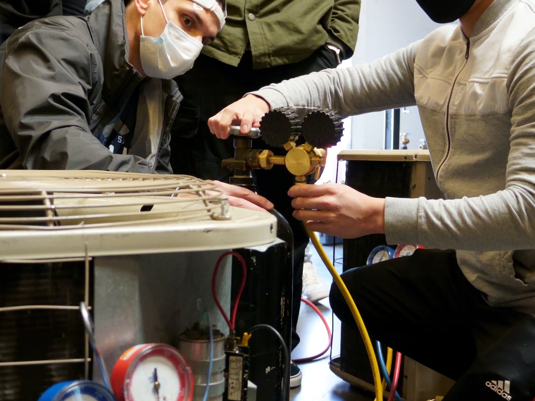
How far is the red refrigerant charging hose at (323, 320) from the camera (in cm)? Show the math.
Edge pixels: (308, 299), (299, 363)
Physical size ≈ 20.7 cm
Size in the image = √((308 - 299)² + (363 - 299)²) = 65 px
Focal length ≈ 740 px
Depth = focal length × physical size / size in the image = 740 × 20.7 / 65 = 235.7 cm
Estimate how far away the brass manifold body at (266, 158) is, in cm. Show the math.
Edge pixels: (234, 143), (325, 165)
Physical size ≈ 15.0 cm
Size in the image = √((325 - 234)² + (165 - 143)²) = 94 px
Depth = focal length × physical size / size in the image = 740 × 15.0 / 94 = 118.1 cm
